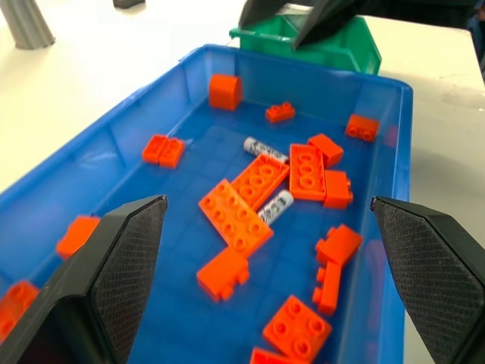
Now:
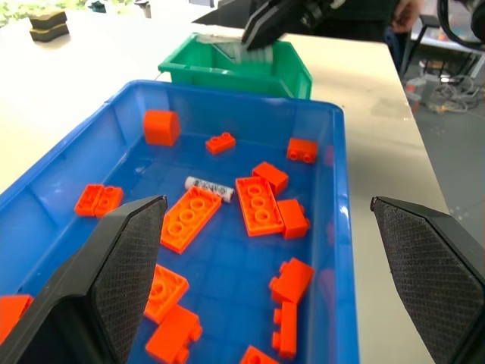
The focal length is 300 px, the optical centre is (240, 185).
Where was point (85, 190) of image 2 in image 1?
[151, 139]
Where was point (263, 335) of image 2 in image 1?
[305, 290]
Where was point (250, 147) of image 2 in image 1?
[309, 119]
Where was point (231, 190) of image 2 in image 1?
[286, 156]
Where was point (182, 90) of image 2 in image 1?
[249, 57]
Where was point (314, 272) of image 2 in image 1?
[363, 240]
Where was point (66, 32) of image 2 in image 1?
[142, 1]
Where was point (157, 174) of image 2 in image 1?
[217, 134]
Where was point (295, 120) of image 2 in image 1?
[360, 95]
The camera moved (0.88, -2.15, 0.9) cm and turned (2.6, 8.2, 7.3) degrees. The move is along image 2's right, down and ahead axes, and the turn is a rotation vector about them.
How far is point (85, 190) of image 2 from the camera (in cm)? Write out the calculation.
Match in image 1: (151, 139)
Lens distortion: small
With the camera's turn undone = (151, 139) rotated by (-2.6, -8.2, -7.3) degrees = (98, 166)
Shift in y = 166 − 190 = -24 px
Pixels from centre = 166 − 185 = -19 px
Depth = (focal length × move down − pixels from centre × move ahead) ÷ shift = (300 × (-2.15) − (-19) × 0.9) ÷ (-24) = (-645 − (-17.1)) ÷ (-24) = -627.9 ÷ (-24) = 26.2 cm
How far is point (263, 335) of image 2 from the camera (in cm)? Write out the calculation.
Match in image 1: (305, 290)
Lens distortion: small
With the camera's turn undone = (305, 290) rotated by (-2.6, -8.2, -7.3) degrees = (275, 296)
Shift in y = 296 − 335 = -39 px
Pixels from centre = 296 − 185 = 111 px
Depth = (focal length × move down − pixels from centre × move ahead) ÷ shift = (300 × (-2.15) − 111 × 0.9) ÷ (-39) = (-645 − 99.9) ÷ (-39) = -744.9 ÷ (-39) = 19.1 cm
